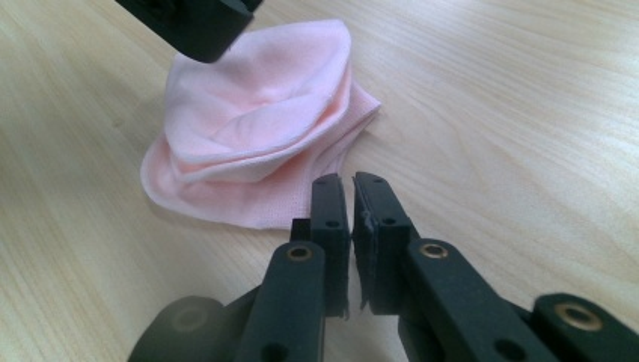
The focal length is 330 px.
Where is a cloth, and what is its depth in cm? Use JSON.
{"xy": [219, 181], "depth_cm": 12.6}
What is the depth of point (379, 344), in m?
0.100
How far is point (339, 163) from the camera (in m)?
0.133
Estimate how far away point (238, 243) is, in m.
0.122
